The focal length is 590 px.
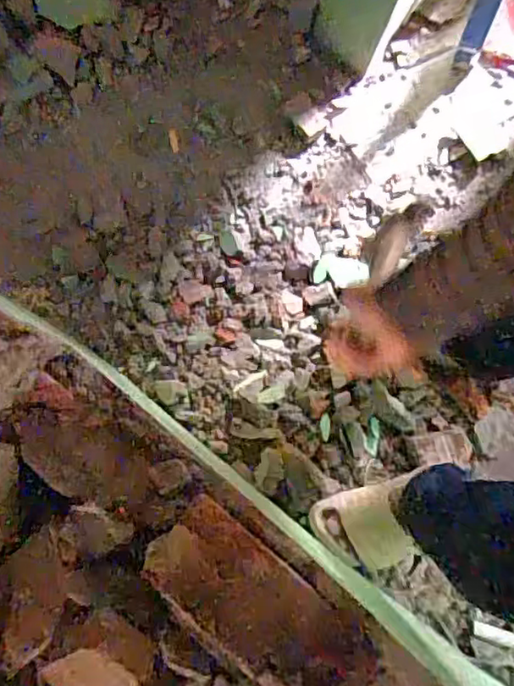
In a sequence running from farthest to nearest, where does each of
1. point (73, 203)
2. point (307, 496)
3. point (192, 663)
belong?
point (73, 203)
point (307, 496)
point (192, 663)

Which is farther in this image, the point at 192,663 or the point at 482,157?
the point at 482,157

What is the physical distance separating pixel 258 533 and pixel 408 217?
87.6 cm

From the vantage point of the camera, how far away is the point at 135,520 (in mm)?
742

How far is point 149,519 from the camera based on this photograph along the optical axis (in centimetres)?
74.5

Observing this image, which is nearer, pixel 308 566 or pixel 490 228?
pixel 308 566

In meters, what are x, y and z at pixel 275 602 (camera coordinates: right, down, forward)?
(0.014, 0.279, 0.735)

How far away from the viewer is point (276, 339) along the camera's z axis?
1.265 metres

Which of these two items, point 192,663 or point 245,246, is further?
point 245,246

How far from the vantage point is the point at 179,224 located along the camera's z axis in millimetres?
1331

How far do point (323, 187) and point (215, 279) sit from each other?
13.57 inches

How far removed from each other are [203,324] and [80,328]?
10.39 inches

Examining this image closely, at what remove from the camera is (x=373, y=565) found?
1184 millimetres

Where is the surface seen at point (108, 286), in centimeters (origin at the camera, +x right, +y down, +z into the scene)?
(-33.0, -12.8, 128.8)

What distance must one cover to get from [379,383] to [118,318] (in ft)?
1.822

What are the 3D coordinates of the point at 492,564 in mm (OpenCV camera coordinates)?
(392, 361, 1170)

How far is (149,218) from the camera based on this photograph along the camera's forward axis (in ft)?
4.381

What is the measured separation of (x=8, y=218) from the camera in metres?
1.266

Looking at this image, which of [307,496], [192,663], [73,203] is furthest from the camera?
[73,203]

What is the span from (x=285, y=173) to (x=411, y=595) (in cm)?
88.1

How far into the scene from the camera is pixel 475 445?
51.23 inches

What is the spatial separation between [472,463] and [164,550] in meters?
0.759

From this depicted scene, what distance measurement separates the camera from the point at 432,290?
1362 mm
